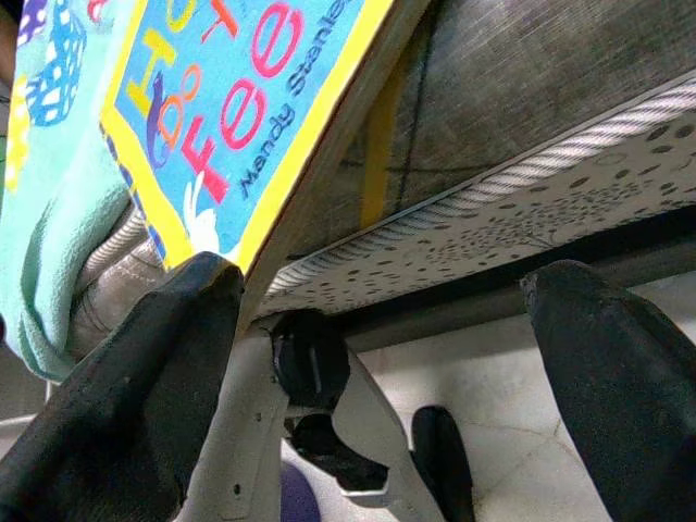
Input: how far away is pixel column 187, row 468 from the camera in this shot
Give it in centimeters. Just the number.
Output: 7.3
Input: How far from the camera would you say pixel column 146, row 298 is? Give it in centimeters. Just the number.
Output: 7.4
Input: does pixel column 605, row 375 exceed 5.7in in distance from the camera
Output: No
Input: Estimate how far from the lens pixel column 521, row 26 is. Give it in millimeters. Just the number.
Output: 110
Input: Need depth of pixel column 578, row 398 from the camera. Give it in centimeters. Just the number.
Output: 8.2
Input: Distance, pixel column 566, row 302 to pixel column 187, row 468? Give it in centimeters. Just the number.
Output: 7.6
